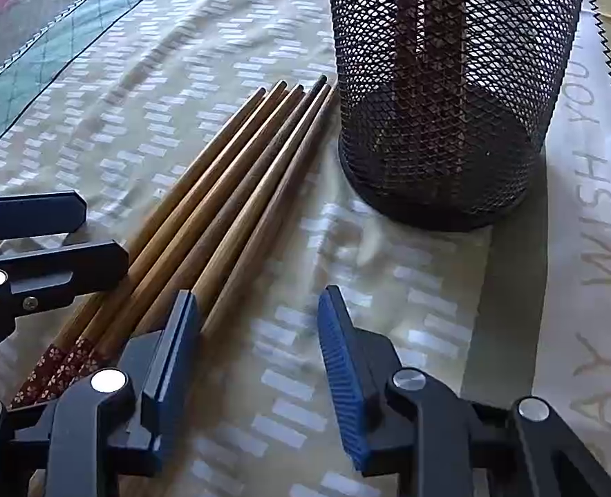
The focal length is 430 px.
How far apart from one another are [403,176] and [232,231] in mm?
61

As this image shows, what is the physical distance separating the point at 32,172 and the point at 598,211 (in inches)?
10.38

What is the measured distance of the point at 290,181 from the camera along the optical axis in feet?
0.521

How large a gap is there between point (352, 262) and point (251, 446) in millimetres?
67

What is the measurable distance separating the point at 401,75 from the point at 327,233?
2.48 inches

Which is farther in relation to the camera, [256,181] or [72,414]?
[256,181]

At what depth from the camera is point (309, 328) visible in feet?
0.429

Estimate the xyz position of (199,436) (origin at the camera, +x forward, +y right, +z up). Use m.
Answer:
(0.115, -0.030, -0.057)

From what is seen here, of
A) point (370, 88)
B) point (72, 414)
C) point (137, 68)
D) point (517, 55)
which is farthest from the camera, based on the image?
point (137, 68)

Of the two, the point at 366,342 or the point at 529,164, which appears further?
the point at 529,164

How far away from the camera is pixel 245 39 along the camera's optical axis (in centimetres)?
22.4

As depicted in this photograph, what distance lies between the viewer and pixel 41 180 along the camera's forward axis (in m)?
0.181

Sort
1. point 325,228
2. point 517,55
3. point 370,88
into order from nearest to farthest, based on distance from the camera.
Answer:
point 517,55 < point 370,88 < point 325,228

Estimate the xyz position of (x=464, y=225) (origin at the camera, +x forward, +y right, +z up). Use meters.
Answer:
(0.142, 0.056, 0.007)

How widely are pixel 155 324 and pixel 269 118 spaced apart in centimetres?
10.0

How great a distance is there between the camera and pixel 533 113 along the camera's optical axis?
0.107 metres

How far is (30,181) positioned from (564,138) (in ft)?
0.842

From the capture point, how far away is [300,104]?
0.184 m

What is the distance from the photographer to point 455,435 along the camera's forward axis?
0.225 feet

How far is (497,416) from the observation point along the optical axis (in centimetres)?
7.7

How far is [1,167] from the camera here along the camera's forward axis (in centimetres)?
19.1

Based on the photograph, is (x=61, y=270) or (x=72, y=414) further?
(x=61, y=270)

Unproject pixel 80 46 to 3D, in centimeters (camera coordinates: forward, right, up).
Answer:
(25.6, -16.5, 14.7)
